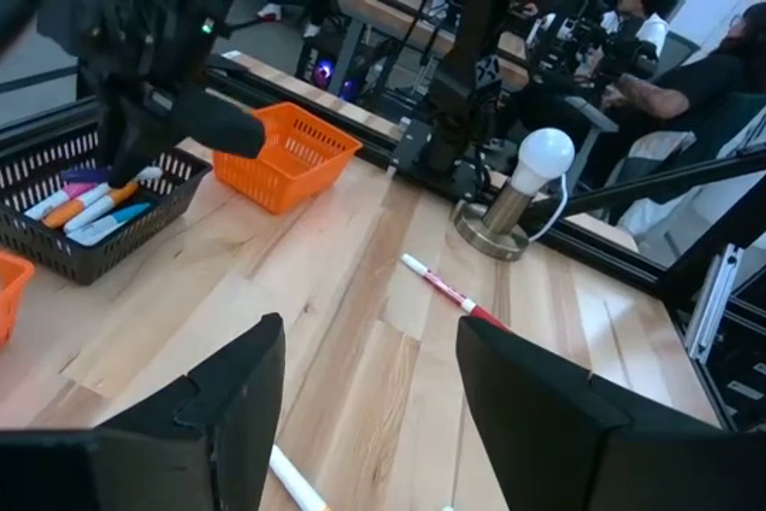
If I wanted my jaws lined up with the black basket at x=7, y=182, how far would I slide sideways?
For the fingers to line up with the black basket at x=7, y=182, the hand should shift 25.0 centimetres left.
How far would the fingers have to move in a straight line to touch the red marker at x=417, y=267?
Measured at the fingertips, my distance to the red marker at x=417, y=267 is 37.9 centimetres.
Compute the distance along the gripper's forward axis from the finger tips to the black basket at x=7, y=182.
Along where the gripper points, the separation between its tips and the black basket at x=7, y=182 is 23.6 centimetres.
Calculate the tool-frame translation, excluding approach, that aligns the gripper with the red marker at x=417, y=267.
In the gripper frame, pointing the fingers straight at the red marker at x=417, y=267 calls for a shift of 7.6 centimetres right and 11.6 centimetres down.
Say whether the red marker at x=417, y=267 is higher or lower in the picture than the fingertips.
The red marker at x=417, y=267 is higher in the picture.
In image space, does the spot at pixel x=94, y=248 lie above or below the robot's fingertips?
In the shot, the spot at pixel x=94, y=248 is above the robot's fingertips.
